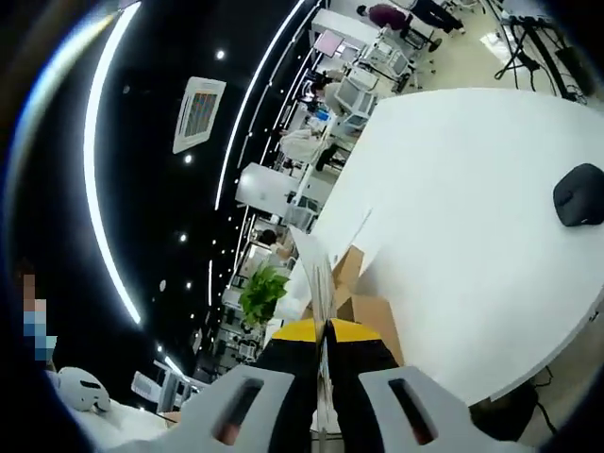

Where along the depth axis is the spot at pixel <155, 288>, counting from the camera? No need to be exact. 240 cm
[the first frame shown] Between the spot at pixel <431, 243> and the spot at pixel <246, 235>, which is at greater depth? The spot at pixel <246, 235>
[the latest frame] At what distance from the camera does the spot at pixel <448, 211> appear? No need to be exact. 32 cm
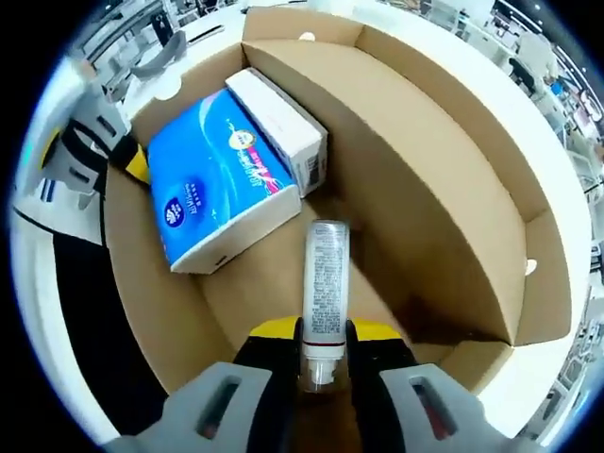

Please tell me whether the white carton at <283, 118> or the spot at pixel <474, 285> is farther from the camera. The white carton at <283, 118>
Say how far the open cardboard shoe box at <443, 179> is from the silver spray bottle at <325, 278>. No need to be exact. 7 cm
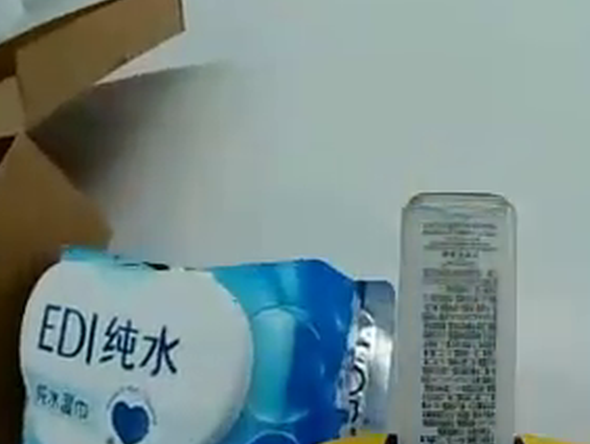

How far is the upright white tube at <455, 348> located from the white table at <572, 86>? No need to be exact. 22 cm
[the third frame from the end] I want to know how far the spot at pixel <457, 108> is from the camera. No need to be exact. 33 cm
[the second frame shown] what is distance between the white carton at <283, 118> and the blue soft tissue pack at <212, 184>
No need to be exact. 6 cm
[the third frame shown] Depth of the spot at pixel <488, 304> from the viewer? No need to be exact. 9 cm
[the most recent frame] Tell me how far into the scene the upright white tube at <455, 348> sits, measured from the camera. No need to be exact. 9 cm
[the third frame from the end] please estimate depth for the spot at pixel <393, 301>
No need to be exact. 39 cm
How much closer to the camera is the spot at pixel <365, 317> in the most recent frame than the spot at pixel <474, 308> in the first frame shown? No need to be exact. 4 cm
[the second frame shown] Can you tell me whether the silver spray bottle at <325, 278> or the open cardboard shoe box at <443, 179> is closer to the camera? The open cardboard shoe box
